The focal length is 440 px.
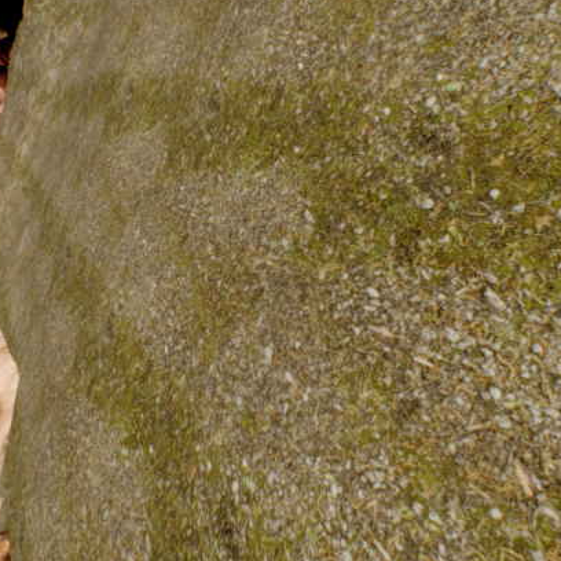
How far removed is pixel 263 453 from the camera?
3280mm

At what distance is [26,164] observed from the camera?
15361mm

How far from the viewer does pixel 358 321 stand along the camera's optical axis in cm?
306

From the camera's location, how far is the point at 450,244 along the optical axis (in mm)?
2821

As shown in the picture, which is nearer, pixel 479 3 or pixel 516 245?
pixel 516 245

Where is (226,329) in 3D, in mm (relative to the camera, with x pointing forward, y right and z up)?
(3882, -500, -416)

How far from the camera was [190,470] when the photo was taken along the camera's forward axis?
3.75 m

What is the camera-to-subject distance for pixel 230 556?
10.6 ft

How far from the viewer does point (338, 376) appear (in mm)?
3040

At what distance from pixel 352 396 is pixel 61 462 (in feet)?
13.9

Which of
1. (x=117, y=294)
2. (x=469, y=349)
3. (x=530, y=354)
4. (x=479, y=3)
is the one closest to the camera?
(x=530, y=354)

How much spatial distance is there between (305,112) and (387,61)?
0.82 meters

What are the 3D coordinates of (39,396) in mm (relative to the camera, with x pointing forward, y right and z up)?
(6784, -3906, -1863)

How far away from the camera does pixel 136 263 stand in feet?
17.8

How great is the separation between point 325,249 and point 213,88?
3.12 meters

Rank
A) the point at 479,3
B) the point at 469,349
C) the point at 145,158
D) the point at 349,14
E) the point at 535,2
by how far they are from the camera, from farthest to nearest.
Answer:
1. the point at 145,158
2. the point at 349,14
3. the point at 479,3
4. the point at 535,2
5. the point at 469,349

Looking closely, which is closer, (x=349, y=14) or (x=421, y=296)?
(x=421, y=296)

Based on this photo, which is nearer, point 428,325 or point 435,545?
point 435,545

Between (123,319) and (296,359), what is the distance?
2832 mm

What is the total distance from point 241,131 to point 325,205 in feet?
5.46

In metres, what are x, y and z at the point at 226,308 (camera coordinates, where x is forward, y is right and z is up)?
(3.95, -0.51, -0.24)

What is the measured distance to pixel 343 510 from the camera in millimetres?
2770

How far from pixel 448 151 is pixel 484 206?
1.56 feet
